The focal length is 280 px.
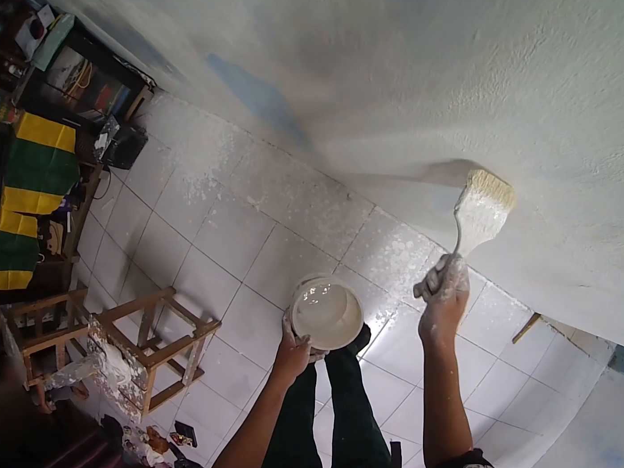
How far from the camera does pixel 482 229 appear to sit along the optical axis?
298 mm

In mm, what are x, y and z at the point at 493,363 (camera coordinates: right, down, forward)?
(809, 594, 939)

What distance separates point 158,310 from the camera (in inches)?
45.68

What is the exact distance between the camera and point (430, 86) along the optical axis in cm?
22.9

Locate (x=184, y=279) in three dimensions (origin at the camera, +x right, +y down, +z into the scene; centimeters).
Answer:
(-58.8, 20.6, 115.3)

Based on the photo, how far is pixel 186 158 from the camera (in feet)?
3.79

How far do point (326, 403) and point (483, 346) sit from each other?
0.73m

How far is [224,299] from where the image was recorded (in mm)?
1115

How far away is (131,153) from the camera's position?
1.12m

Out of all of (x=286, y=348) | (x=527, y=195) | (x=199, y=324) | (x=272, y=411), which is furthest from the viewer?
(x=199, y=324)

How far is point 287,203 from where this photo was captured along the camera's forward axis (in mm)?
1095

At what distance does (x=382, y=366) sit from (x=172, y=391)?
0.90 metres

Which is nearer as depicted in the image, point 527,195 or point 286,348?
point 527,195

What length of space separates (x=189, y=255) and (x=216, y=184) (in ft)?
1.11

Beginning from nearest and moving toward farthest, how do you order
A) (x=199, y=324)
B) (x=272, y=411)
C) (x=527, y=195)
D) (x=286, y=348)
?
(x=527, y=195) → (x=272, y=411) → (x=286, y=348) → (x=199, y=324)

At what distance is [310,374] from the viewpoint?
0.85 meters

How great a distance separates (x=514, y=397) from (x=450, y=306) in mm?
1273

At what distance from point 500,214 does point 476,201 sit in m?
0.04

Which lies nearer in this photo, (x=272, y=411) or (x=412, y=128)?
(x=412, y=128)

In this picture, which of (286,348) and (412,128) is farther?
(286,348)

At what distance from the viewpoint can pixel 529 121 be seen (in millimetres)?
171

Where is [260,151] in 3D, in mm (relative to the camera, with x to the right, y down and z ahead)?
(-224, -348, 1116)

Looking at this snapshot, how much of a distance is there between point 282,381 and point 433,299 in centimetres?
28.2
